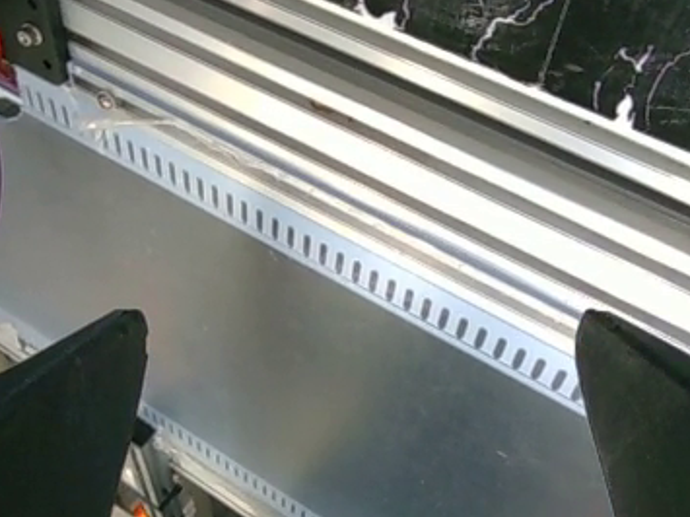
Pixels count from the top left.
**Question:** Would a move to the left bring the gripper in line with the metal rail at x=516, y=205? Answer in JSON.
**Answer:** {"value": false}

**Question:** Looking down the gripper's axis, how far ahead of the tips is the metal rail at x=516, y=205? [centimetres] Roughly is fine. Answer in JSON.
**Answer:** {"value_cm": 14}

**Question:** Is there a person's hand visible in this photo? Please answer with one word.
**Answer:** No

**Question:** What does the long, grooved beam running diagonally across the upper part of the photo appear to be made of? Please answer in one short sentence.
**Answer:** It appears to be made of metal, probably aluminium.

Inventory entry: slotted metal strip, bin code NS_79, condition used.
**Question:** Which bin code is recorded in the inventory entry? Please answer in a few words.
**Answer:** Bin code NS_79

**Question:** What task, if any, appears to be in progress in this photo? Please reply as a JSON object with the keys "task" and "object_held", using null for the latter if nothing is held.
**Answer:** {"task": "unclear; the open gripper is positioned over a metal panel and rails", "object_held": null}

